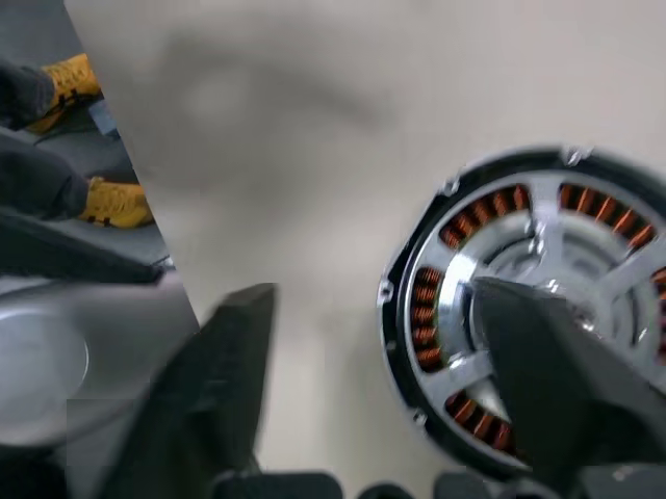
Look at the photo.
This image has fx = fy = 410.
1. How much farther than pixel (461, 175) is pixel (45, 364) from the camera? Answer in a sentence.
The depth offset of pixel (45, 364) relative to pixel (461, 175) is 0.146 m.
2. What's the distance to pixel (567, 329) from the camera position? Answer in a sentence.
Pixel (567, 329) lies at roughly 0.074 m from the camera.
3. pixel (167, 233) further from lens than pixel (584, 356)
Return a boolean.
True
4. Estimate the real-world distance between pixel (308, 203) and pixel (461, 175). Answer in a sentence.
The segment joining pixel (308, 203) and pixel (461, 175) has a length of 0.056 m.
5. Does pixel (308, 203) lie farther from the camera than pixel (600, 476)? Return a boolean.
True
